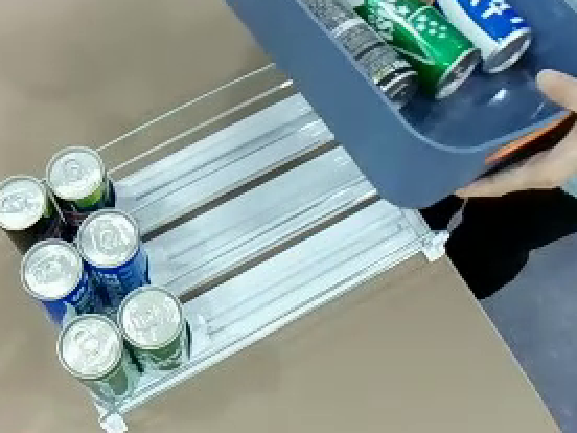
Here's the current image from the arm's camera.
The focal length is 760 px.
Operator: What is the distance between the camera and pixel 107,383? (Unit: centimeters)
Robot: roughly 59.4 centimeters
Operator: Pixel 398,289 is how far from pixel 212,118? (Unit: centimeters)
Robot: roughly 26.8 centimeters
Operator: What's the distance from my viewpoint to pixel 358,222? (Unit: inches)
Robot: roughly 30.2 inches
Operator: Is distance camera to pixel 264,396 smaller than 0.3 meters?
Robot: no
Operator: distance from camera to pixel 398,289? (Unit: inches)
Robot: roughly 29.5 inches
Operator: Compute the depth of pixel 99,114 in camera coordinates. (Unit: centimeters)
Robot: roughly 80.0 centimeters
